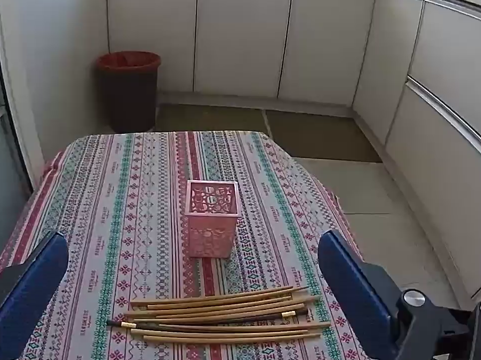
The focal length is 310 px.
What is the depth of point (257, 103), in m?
1.484
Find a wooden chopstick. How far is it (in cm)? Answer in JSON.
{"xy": [182, 299], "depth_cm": 39.6}
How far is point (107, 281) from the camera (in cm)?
42.0
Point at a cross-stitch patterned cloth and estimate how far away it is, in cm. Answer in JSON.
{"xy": [112, 193], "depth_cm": 58.8}
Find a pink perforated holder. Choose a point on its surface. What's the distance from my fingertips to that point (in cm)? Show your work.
Where the fingertips would meet: at (194, 229), depth ≈ 13.1 cm
Pink perforated holder: at (212, 202), depth ≈ 48.2 cm
Ahead = object depth − fingertip depth = 48.2 − 13.1 = 35.1 cm
Right of the fingertips ≈ 2.9 cm
Down from the fingertips ≈ 5.0 cm
Total distance = √(ahead² + right² + down²) = √(35.1² + 2.9² + 5.0²) = 35.6 cm
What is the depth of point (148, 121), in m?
1.303
